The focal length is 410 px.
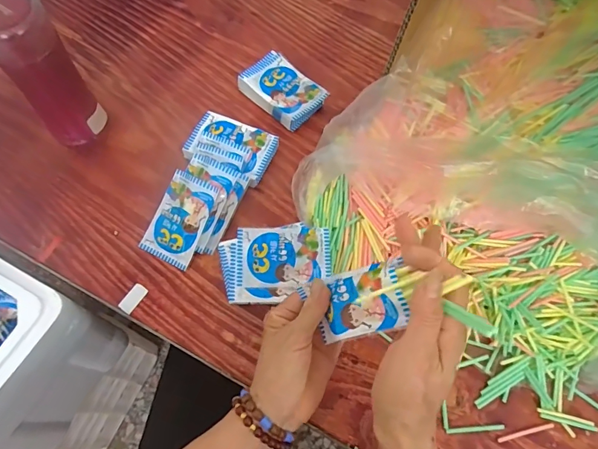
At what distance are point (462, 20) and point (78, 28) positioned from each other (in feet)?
1.825

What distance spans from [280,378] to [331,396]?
0.119 meters

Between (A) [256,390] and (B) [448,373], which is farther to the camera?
(A) [256,390]

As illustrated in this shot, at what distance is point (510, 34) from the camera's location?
49.4 cm

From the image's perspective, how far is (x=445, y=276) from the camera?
11.23 inches

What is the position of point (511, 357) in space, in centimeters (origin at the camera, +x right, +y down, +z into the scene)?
(22.8, 14.3, 43.7)

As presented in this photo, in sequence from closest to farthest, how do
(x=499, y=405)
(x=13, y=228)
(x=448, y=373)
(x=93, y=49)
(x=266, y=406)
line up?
1. (x=448, y=373)
2. (x=266, y=406)
3. (x=499, y=405)
4. (x=13, y=228)
5. (x=93, y=49)

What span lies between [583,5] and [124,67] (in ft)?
1.995

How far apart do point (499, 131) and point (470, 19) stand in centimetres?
13.6

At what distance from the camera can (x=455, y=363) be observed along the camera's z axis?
0.900ft

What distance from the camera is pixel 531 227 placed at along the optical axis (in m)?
0.472

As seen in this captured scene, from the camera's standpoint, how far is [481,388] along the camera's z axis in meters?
0.433

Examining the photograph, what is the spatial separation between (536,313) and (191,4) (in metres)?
0.666

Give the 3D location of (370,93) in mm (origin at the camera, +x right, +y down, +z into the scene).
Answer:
(82, -150, 468)

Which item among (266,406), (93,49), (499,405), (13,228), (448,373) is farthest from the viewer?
(93,49)

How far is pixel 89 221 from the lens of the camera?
0.493 m

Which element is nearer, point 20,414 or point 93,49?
point 20,414

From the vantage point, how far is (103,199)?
501 mm

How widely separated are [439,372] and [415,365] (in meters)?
0.016

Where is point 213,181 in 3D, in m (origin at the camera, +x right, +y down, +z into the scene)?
(-0.099, -0.050, 0.476)

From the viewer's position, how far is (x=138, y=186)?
516 millimetres

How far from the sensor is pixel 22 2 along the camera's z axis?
15.39 inches
